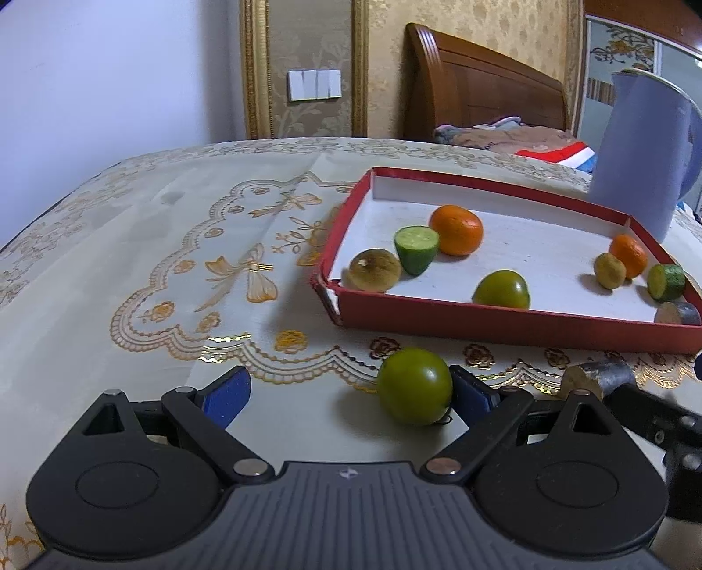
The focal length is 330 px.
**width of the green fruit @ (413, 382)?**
My estimate is 30 mm.

